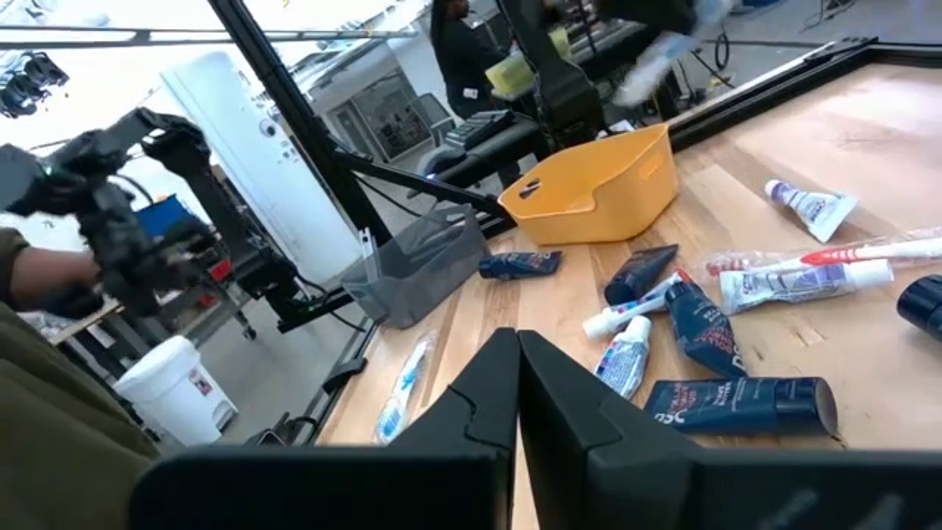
Whether the orange bin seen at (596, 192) is to the gripper's right.
yes

How far does the TCP still need to travel forward to reach the level of the orange bin?
39.7 cm

